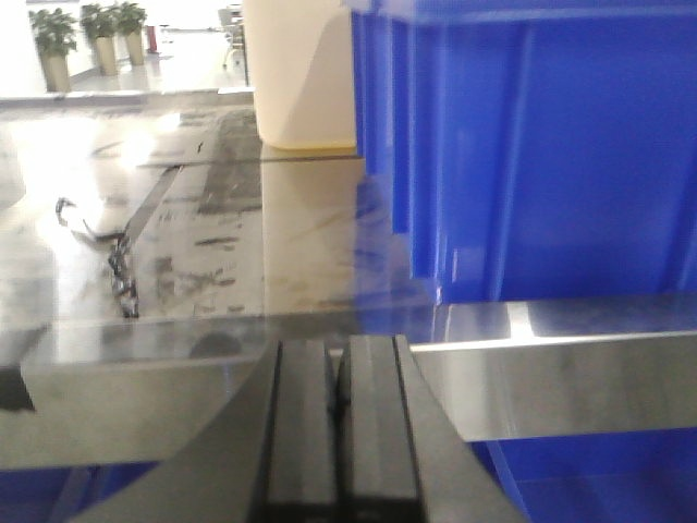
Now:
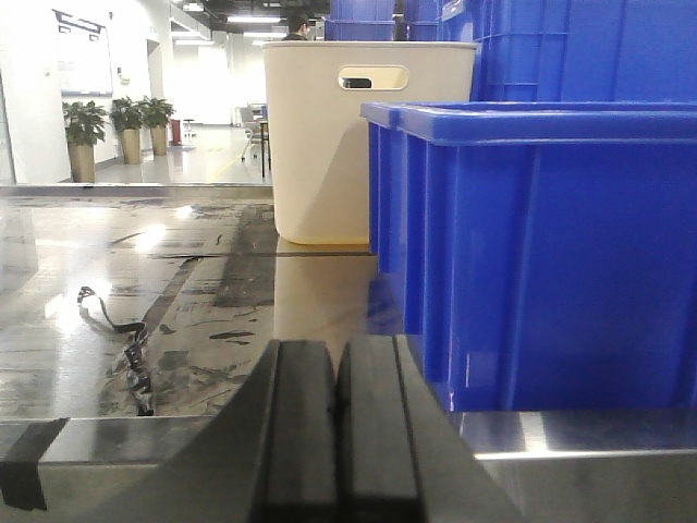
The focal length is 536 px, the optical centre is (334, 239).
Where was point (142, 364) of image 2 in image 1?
[126, 271]
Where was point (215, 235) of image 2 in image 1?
[195, 143]
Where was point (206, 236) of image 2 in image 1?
[186, 145]
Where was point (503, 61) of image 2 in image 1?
out of view
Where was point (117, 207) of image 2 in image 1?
[92, 117]
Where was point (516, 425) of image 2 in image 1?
[503, 314]
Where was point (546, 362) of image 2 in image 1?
[534, 253]
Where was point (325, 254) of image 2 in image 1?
[310, 158]
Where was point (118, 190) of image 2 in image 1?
[91, 99]
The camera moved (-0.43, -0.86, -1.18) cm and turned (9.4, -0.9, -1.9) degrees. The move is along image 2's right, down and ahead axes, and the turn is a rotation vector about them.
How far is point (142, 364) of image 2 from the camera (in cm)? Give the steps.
Same point in image 1: (126, 271)
Lens distortion: small
Without the rotation = (126, 271) rotated by (-9.4, 0.9, 1.9) degrees = (129, 353)
Parallax in x = 129 − 142 = -13 px
Pixels from centre = 129 − 334 = -205 px
Depth = (focal length × move right − pixels from centre × move ahead) / parallax = (536 × (-0.43) − (-205) × (-1.18)) / (-13) = (-230.48 − 241.9) / (-13) = -472.38 / (-13) = 36.3 cm
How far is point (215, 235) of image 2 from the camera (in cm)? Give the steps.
Same point in image 1: (195, 143)
Lens distortion: small
Without the rotation = (195, 143) rotated by (-9.4, 0.9, 1.9) degrees = (208, 228)
Parallax in x = 208 − 215 = -7 px, too small to triangulate
Depth ≈ 66.4 cm
